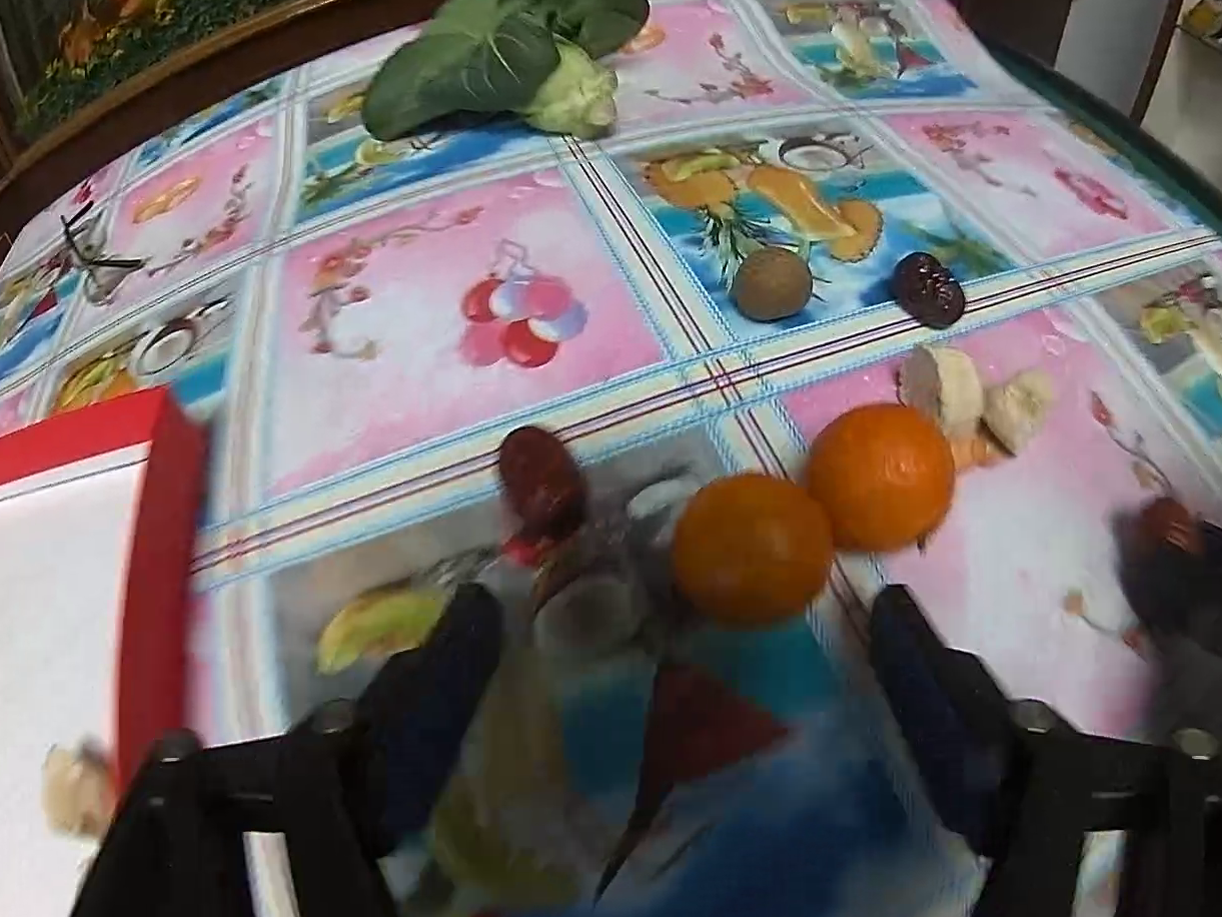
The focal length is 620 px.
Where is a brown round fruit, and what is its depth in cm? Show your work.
Position in the image: (771, 287)
Endpoints: (754, 321), (791, 251)
Span in the image = √((791 − 754)² + (321 − 251)²) = 79 px
Real span ≈ 2.2 cm
Distance = focal length × real span ÷ span in the image = 620 × 2.2 ÷ 79 = 17.3 cm
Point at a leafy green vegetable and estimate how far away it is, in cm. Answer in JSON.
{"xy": [511, 40], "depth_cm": 21.3}
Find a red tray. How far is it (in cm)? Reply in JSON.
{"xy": [161, 551], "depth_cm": 11.0}
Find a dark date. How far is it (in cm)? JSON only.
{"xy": [929, 289], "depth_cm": 16.7}
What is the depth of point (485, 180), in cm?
22.5
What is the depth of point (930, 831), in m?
0.095
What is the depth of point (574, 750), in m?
0.107
